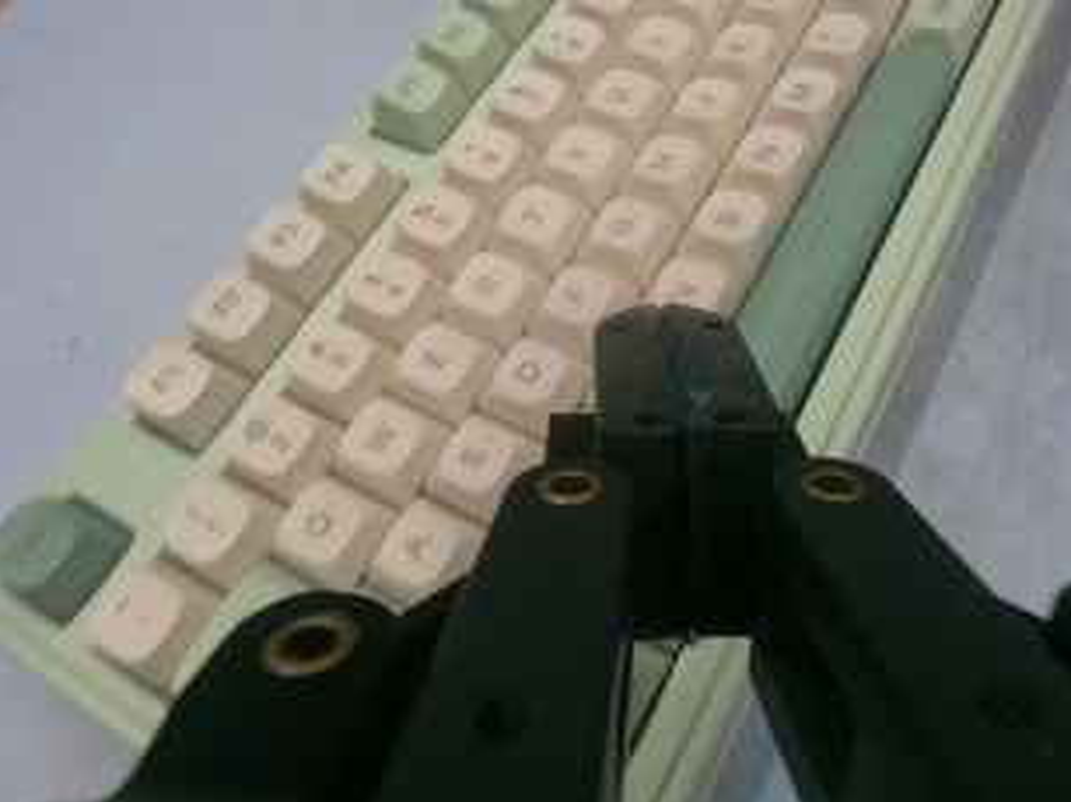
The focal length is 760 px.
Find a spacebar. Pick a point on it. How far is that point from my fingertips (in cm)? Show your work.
Where the fingertips would meet: pixel (653, 388), depth ≈ 10.8 cm
Spacebar: pixel (841, 218), depth ≈ 14.8 cm
Ahead = object depth - fingertip depth = 14.8 - 10.8 = 4.0 cm
Right of the fingertips ≈ 3.9 cm
Down from the fingertips ≈ -3.5 cm
Straight-line distance = √(ahead² + right² + down²) = √(4.0² + 3.9² + (-3.5)²) = 6.6 cm
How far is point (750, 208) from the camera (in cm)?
15.3
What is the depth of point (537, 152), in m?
0.172
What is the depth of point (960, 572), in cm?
6.6
